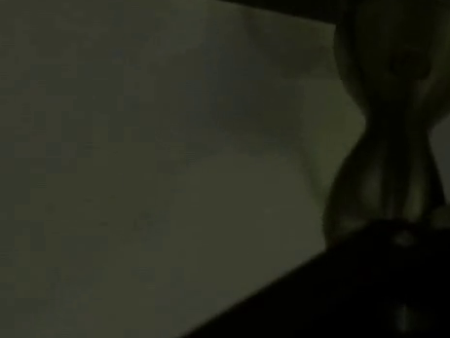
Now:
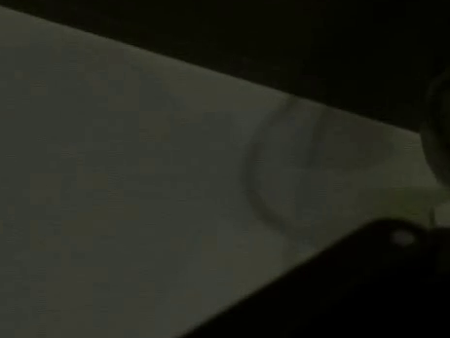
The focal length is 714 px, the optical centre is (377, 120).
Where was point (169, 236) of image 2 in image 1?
[99, 168]
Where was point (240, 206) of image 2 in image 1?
[170, 129]
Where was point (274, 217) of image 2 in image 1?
[208, 137]
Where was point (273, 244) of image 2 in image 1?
[210, 166]
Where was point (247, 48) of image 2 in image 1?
out of view
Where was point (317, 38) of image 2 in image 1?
out of view
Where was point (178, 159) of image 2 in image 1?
[97, 83]
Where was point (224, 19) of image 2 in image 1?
out of view
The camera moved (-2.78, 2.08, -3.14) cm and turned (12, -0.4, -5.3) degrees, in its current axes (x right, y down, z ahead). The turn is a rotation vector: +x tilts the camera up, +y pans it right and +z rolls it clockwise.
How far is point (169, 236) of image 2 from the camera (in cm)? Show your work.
In image 1: (99, 168)
Lens distortion: small
With the camera's turn undone = (99, 168) rotated by (-12, 0.4, 5.3) degrees = (85, 295)
Disparity in x = 85 − 169 = -84 px
Pixels from centre = 85 − 377 = -292 px
Depth = (focal length × move right − pixels from centre × move ahead) / disparity = (714 × (-2.78) − (-292) × (-3.14)) / (-84) = (-1984.92 − 916.88) / (-84) = -2901.8 / (-84) = 34.5 cm
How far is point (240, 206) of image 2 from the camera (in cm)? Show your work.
In image 1: (170, 129)
Lens distortion: small
With the camera's turn undone = (170, 129) rotated by (-12, 0.4, 5.3) degrees = (164, 261)
Disparity in x = 164 − 240 = -76 px
Pixels from centre = 164 − 377 = -213 px
Depth = (focal length × move right − pixels from centre × move ahead) / disparity = (714 × (-2.78) − (-213) × (-3.14)) / (-76) = (-1984.92 − 668.82) / (-76) = -2653.74 / (-76) = 34.9 cm
